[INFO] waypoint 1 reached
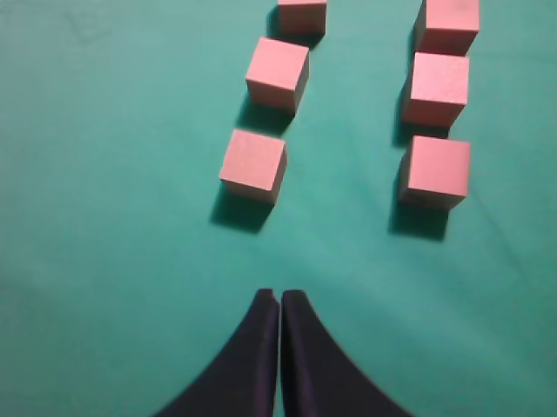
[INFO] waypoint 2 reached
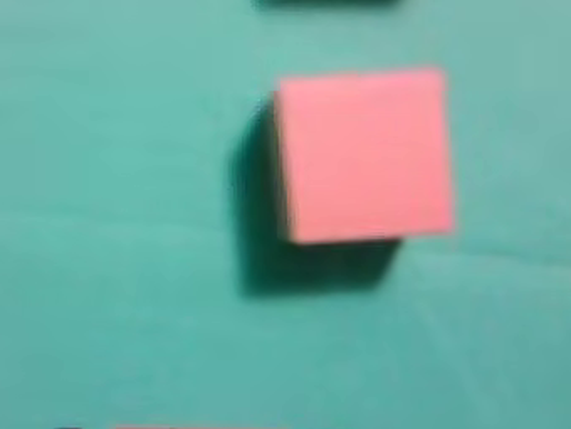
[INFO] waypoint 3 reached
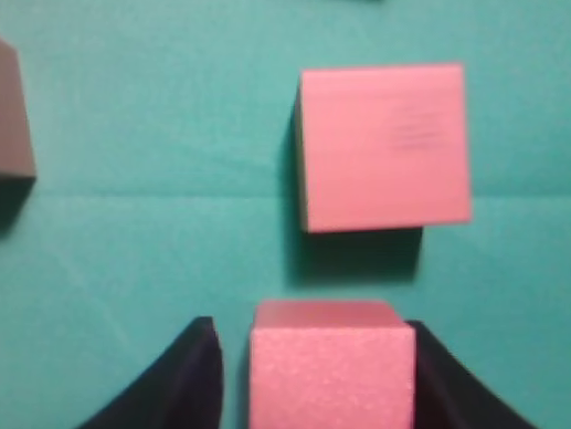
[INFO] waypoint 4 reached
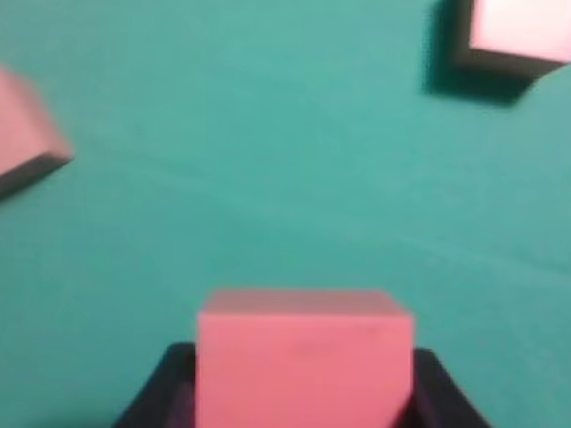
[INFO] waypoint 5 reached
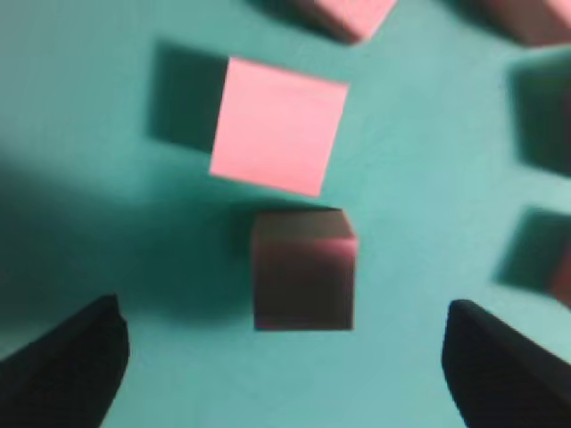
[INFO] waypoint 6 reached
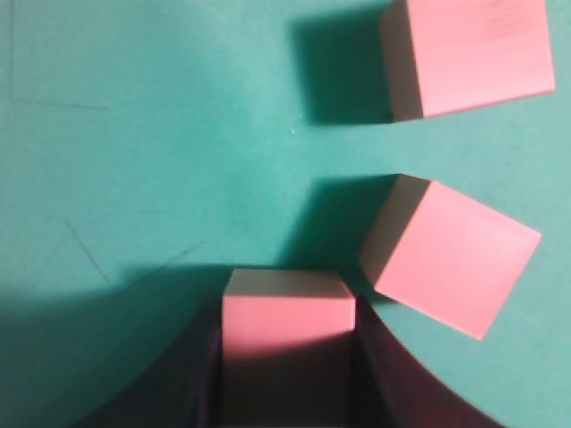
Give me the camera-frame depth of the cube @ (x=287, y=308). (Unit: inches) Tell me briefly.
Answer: 3.9 inches.
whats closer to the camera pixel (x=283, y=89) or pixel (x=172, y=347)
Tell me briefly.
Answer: Pixel (x=172, y=347) is in front.
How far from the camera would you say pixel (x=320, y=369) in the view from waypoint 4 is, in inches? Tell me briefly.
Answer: Roughly 4.0 inches from the viewpoint.
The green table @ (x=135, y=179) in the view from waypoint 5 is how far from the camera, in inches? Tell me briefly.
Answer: Approximately 5.7 inches.
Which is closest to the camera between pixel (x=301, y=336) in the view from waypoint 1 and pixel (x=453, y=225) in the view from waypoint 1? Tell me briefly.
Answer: Pixel (x=301, y=336) in the view from waypoint 1 is nearer.
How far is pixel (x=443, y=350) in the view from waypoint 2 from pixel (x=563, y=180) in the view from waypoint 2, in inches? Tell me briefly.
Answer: About 1.8 inches apart.
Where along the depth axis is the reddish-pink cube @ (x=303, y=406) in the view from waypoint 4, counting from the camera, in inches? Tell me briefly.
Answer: Somewhere near 4.0 inches.
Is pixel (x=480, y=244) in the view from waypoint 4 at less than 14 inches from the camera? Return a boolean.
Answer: True
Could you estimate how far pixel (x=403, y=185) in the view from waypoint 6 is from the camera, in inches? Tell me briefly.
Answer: I'd estimate 4.9 inches.
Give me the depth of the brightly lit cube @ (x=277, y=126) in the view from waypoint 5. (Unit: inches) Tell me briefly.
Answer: Maybe 4.3 inches.
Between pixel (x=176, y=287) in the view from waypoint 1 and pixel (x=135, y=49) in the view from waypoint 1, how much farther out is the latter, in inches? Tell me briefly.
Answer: Estimated 1.7 inches.
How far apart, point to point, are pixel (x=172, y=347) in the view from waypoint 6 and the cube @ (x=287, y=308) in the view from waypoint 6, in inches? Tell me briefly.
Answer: It's about 1.0 inches.
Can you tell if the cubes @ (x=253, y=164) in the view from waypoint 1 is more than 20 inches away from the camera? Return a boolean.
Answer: False
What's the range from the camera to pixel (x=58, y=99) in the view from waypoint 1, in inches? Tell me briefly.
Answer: 11.3 inches.
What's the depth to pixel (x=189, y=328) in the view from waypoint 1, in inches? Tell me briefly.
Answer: 9.5 inches.
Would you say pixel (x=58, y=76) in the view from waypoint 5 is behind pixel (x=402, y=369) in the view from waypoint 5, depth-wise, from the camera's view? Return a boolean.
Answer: False
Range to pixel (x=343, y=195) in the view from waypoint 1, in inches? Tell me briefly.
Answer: About 9.9 inches.
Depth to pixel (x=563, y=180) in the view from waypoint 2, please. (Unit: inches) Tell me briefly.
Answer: Roughly 7.3 inches.
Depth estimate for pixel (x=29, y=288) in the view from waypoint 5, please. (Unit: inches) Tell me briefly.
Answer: 6.1 inches or so.
